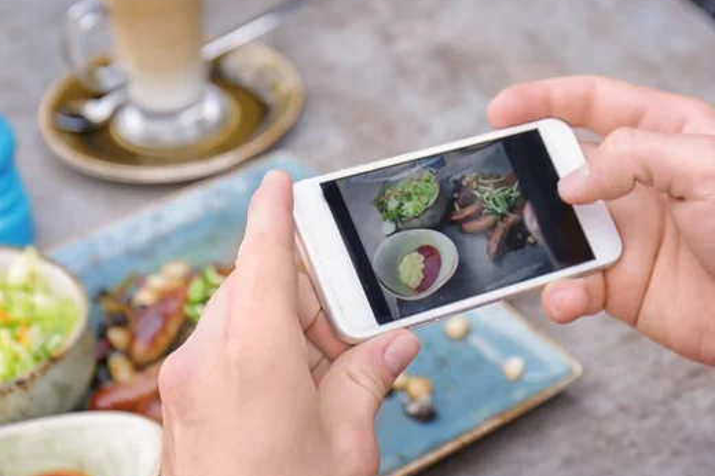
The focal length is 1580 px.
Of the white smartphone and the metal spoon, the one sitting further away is the metal spoon.
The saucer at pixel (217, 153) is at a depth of 93 cm.
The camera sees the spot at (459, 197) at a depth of 70 cm.
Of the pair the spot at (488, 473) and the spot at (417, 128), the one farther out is the spot at (417, 128).
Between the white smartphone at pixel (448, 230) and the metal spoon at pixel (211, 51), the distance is 35 cm.
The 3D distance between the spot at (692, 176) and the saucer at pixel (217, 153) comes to 33 cm.
